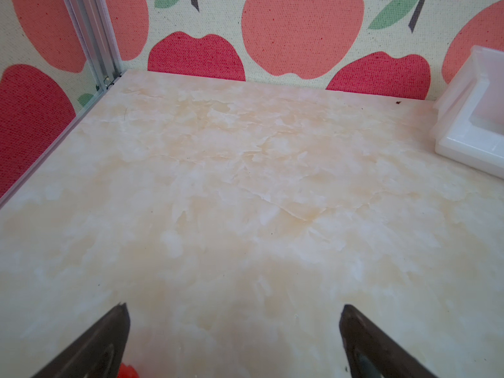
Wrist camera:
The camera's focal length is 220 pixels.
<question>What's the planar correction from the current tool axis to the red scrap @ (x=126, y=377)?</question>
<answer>left: 6.1 cm; down: 5.8 cm</answer>
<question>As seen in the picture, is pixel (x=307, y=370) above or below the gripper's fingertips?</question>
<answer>below</answer>
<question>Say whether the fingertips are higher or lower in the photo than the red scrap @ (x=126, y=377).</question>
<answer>higher</answer>
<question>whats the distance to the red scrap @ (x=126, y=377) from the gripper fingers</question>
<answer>8.4 cm</answer>
